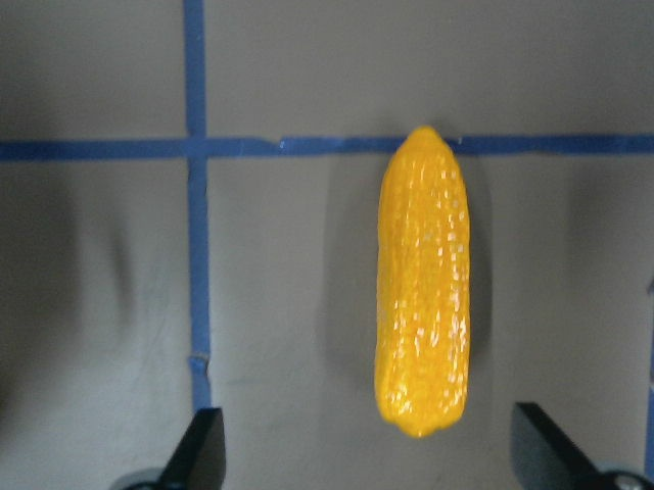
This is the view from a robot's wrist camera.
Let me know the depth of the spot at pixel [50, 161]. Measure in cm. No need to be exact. 22 cm, roughly.
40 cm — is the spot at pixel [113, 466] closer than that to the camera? Yep.
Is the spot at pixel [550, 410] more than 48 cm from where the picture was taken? Nope.
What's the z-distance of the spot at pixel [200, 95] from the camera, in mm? It's about 211 mm away.
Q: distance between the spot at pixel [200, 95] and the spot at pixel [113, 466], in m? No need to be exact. Around 0.18 m, point to point.
